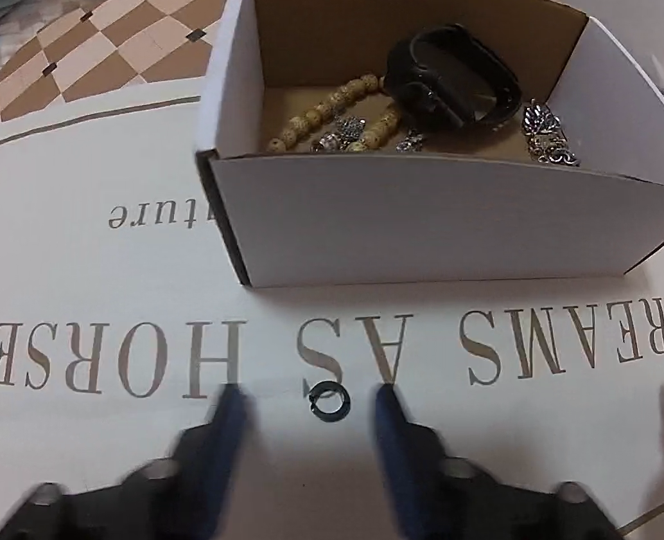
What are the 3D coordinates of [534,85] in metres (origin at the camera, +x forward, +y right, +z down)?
(0.190, 0.119, -0.108)

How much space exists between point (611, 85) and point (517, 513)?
190 mm

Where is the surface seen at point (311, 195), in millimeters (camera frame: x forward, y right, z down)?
(95, -5, -18)

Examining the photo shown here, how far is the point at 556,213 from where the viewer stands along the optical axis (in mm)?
105

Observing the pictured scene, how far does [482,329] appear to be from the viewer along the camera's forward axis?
0.460 feet

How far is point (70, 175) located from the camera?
0.544 ft

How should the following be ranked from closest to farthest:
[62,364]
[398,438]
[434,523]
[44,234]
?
[434,523]
[398,438]
[62,364]
[44,234]

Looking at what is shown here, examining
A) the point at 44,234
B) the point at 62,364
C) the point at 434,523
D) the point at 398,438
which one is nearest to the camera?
the point at 434,523

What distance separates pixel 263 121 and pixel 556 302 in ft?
0.51

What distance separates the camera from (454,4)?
14.9 cm

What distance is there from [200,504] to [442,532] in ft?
0.16

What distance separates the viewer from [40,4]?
0.909ft

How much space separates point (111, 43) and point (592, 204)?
1.003ft

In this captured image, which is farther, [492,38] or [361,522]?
[492,38]

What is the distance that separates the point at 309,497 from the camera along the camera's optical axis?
0.11 meters

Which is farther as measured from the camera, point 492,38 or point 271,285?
point 492,38

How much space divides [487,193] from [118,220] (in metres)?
0.15

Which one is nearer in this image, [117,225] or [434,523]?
[434,523]

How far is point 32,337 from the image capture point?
5.06 inches

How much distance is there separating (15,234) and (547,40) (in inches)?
11.46

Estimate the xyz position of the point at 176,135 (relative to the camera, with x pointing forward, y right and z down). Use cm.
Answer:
(17.7, -7.5, -6.7)

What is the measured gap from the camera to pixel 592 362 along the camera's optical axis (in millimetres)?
136

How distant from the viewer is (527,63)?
176 mm
